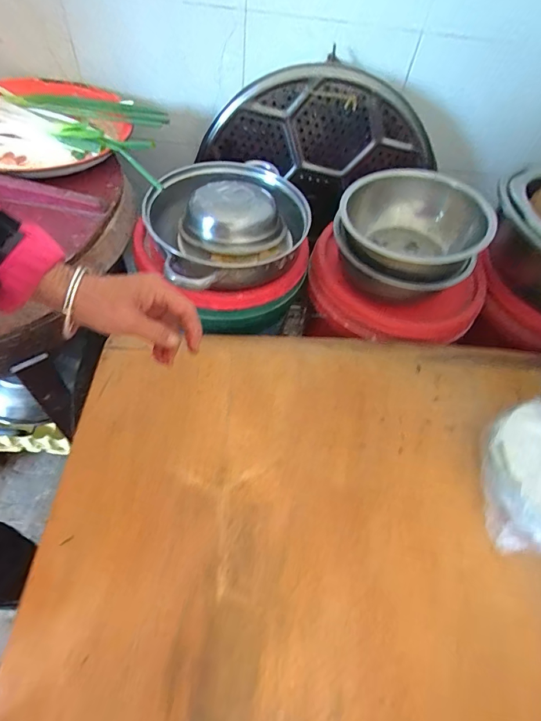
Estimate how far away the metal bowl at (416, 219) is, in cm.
62.8
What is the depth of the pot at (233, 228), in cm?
63.9
